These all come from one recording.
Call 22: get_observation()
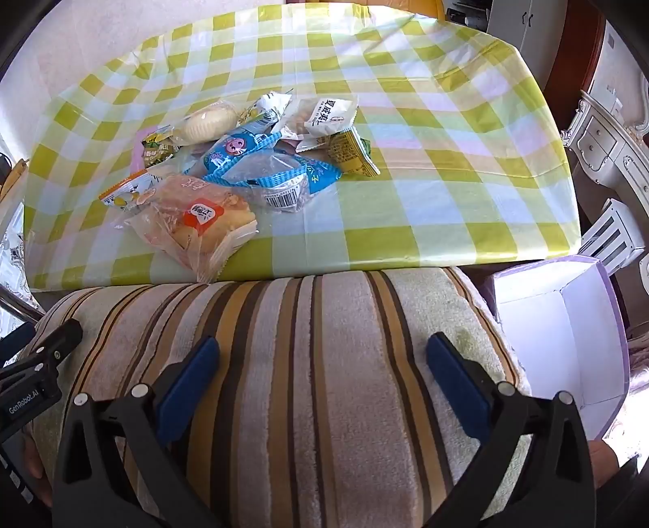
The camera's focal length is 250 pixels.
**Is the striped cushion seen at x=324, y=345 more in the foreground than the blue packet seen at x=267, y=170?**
yep

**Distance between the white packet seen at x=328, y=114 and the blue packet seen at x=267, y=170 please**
~0.086 m

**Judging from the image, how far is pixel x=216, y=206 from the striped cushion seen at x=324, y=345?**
~0.110 m

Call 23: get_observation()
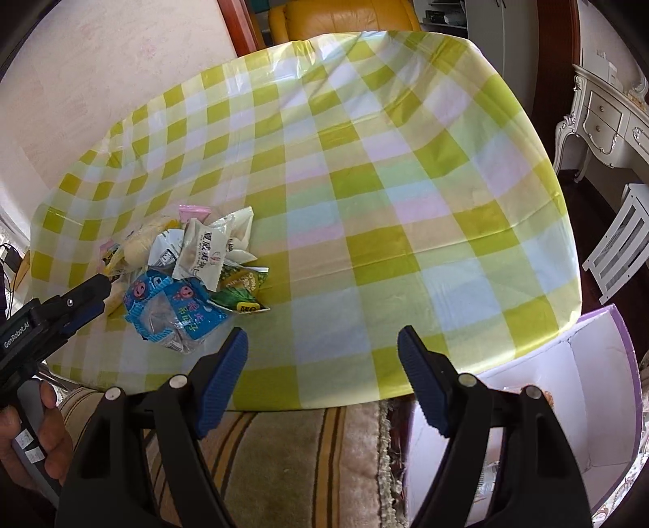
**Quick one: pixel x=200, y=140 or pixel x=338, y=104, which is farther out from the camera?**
pixel x=200, y=140

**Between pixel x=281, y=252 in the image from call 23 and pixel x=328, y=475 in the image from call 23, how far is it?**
~0.195 m

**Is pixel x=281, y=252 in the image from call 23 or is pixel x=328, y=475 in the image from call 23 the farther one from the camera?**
pixel x=281, y=252 in the image from call 23

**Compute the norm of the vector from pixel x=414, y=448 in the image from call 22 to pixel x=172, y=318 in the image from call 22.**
~0.134 m

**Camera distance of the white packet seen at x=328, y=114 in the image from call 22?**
~0.196 m

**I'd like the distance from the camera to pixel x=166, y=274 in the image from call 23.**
~0.209 m

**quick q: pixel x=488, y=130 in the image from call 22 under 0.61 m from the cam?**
yep

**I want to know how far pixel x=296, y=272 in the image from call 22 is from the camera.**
~0.181 m

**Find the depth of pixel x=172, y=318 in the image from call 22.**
~0.121 m

